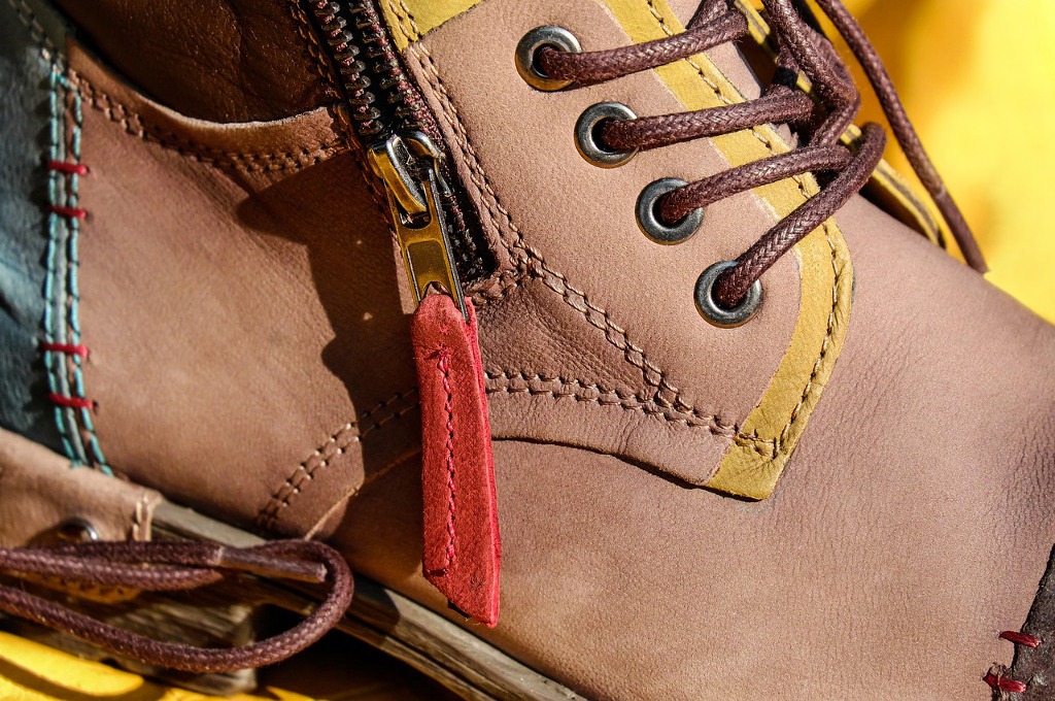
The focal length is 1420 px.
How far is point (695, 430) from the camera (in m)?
0.199
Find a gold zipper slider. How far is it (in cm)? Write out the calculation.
Pixel: (419, 212)
Opposite edges: (398, 134), (466, 318)
Span in pixels = sqrt((466 - 398)^2 + (318 - 134)^2) = 196 px
True span ≈ 2.6 cm
Distance = focal length * true span / span in pixels = 1420 * 2.6 / 196 = 18.8 cm
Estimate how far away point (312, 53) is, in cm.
19.2
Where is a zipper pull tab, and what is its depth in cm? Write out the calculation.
Pixel: (446, 391)
Opposite edges: (408, 137), (484, 623)
Span in pixels = sqrt((484 - 408)^2 + (623 - 137)^2) = 492 px
True span ≈ 6.8 cm
Distance = focal length * true span / span in pixels = 1420 * 6.8 / 492 = 19.6 cm
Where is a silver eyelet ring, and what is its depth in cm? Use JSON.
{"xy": [716, 308], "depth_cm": 20.0}
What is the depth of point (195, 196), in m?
0.209
